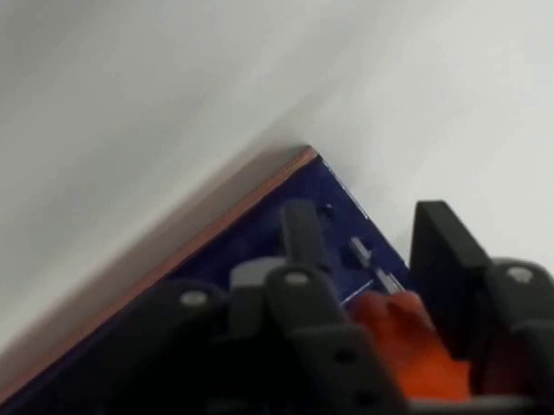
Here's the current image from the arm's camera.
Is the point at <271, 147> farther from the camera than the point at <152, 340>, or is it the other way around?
The point at <271, 147> sits farther back.
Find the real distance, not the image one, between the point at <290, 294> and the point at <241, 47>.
Roughly 146 mm.
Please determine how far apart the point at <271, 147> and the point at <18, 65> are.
roughly 94 mm
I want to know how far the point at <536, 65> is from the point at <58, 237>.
It's about 190 mm.
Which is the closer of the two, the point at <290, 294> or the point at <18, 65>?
the point at <290, 294>
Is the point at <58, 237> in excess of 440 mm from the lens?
No
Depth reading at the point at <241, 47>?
Depth: 242 mm.
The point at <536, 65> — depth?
Around 254 mm.
